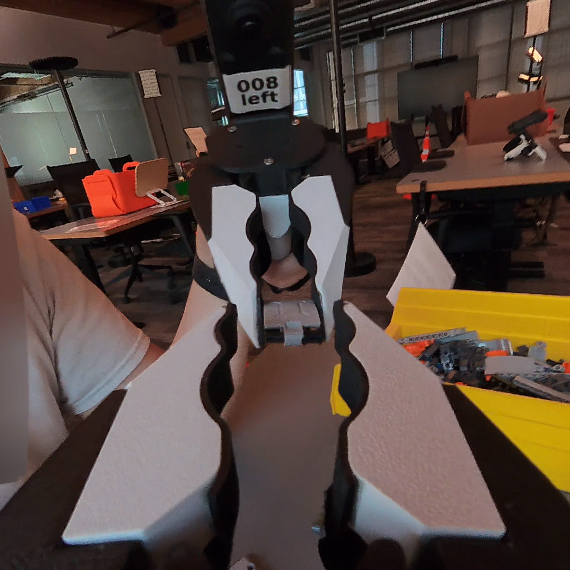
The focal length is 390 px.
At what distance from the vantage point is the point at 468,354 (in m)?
0.48

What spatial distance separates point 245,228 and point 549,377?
0.38m

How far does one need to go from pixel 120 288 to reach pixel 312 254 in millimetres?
3634

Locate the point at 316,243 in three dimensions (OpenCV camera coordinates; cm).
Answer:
(1.6, -1.9, 20.2)

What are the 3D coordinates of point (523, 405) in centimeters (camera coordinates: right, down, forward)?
(19.3, 10.0, 30.0)

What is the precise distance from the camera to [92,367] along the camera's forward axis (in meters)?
0.38

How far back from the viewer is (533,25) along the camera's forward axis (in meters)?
4.57

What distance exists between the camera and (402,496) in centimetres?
6.3

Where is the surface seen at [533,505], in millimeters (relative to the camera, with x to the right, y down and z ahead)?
(43, 38, 61)

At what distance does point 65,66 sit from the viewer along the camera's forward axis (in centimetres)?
393.8

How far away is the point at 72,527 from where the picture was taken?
59mm

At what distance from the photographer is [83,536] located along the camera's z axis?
5.8 centimetres

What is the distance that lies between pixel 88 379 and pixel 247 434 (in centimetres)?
18.9

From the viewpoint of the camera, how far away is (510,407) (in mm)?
308

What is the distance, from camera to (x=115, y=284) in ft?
12.04
